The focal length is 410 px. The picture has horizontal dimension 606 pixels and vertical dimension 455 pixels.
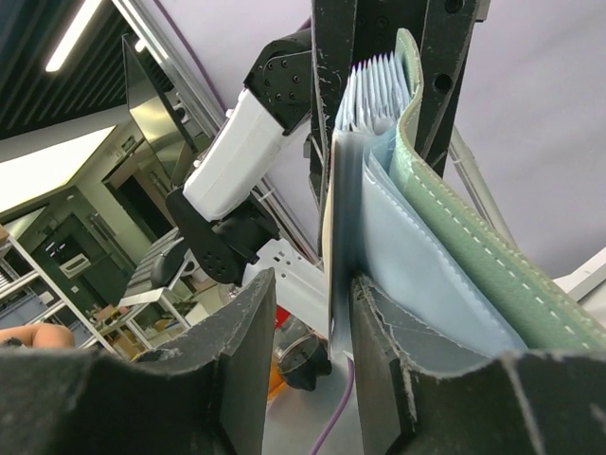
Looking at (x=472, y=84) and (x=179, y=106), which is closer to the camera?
(x=472, y=84)

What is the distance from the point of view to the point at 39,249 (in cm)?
480.0

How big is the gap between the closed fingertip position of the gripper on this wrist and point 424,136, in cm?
8.0

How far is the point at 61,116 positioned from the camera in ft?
13.449

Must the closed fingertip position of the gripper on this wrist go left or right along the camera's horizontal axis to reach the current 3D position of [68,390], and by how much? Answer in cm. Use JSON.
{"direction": "left", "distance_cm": 2.2}

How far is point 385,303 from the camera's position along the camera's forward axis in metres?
0.105

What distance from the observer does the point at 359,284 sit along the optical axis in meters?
0.122

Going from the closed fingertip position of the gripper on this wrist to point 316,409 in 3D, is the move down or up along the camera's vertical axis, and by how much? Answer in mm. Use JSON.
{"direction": "down", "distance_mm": 304}

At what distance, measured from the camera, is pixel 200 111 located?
0.782 m

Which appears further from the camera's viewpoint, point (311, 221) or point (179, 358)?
point (311, 221)

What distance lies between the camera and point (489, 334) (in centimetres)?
9.3

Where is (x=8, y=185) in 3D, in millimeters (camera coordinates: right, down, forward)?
(-2997, -429, 4225)

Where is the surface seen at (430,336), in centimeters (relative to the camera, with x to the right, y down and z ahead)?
(2.6, 2.3, 8.4)

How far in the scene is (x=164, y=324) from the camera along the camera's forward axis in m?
5.222

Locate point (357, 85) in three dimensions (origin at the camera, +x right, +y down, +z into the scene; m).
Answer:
(0.019, -0.049, 0.141)

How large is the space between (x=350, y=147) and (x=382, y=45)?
0.103 metres

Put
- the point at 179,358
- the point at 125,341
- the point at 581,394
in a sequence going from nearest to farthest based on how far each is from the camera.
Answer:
the point at 581,394 → the point at 179,358 → the point at 125,341

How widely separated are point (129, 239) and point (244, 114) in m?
5.142

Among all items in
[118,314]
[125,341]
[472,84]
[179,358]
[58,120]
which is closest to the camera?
[179,358]

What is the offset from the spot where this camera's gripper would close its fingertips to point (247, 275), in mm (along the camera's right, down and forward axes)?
(-66, 38, 326)

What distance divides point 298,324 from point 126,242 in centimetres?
478.0

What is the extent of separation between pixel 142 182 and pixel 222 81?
185.64 inches

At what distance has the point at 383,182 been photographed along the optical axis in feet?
0.364

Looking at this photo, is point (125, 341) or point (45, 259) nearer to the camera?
point (125, 341)

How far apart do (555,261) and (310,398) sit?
0.492m

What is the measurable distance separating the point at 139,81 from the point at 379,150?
0.679 m

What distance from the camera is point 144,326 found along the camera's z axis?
203.66 inches
